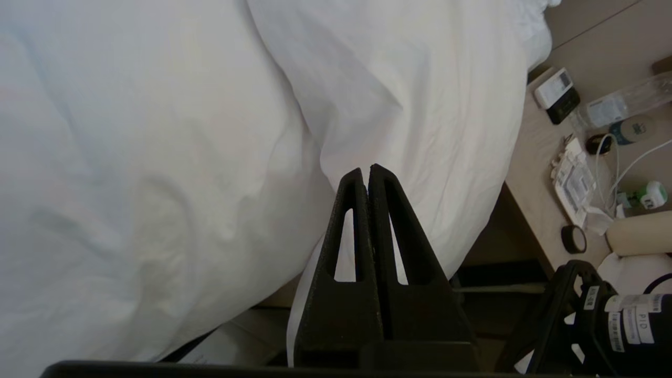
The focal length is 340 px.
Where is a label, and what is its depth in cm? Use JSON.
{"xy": [615, 315], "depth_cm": 37.0}
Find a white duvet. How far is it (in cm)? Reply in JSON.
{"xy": [185, 138], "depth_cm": 22.6}
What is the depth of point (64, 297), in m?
0.19
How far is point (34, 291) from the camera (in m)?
0.18
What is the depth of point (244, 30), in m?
0.25
